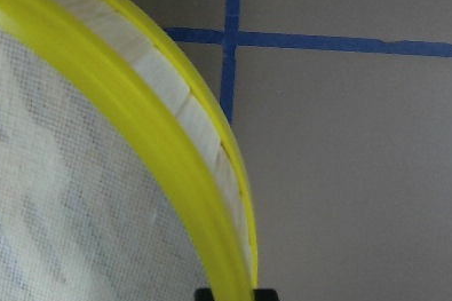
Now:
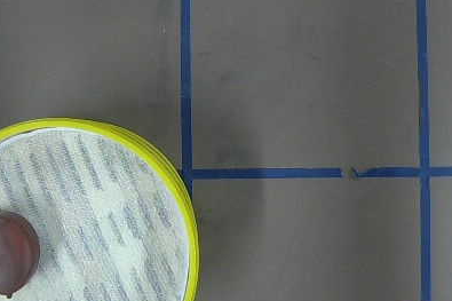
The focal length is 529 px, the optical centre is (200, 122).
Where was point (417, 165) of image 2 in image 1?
[220, 27]
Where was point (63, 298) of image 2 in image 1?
out of view
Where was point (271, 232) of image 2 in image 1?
hidden
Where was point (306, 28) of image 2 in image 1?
out of view
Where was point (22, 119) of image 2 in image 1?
out of view
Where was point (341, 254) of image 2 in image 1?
hidden
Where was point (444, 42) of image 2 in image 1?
out of view
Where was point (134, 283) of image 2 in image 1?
out of view
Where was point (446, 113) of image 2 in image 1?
out of view
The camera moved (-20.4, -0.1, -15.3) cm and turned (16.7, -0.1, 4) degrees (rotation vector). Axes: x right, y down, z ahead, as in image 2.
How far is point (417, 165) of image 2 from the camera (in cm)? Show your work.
Same point in image 1: (220, 27)
Lens distortion: small
Without the rotation = (220, 27) rotated by (-16.7, 0.1, -4) degrees = (220, 181)
Parallax in x = 220 − 417 = -197 px
Pixels from centre = 220 − 200 = 20 px
Depth = (focal length × move right − pixels from centre × move ahead) ÷ parallax = (529 × (-20.4) − 20 × (-15.3)) ÷ (-197) = (-10791.6 − (-306)) ÷ (-197) = -10485.6 ÷ (-197) = 53.2 cm
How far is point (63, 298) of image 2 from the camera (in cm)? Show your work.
Same point in image 1: out of view, so can't triangulate
Depth by eye ≈ 44.0 cm
